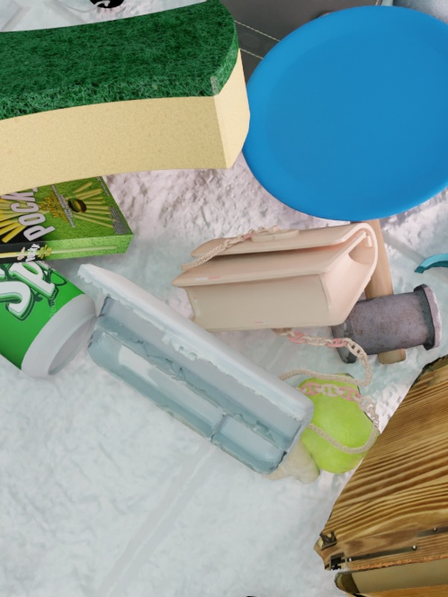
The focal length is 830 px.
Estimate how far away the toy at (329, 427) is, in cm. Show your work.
Edge pixels: (354, 379), (269, 476)
Real size ≈ 11.8 cm
Size in pixels = √((354 - 269)² + (476 - 379)²) = 129 px
Depth = focal length · real size / size in pixels = 830 · 11.8 / 129 = 75.9 cm
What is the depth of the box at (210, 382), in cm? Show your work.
Edge pixels: (77, 273), (307, 424)
Real size ≈ 22.5 cm
Size in pixels = √((307 - 77)² + (424 - 273)²) = 275 px
Depth = focal length · real size / size in pixels = 830 · 22.5 / 275 = 67.9 cm
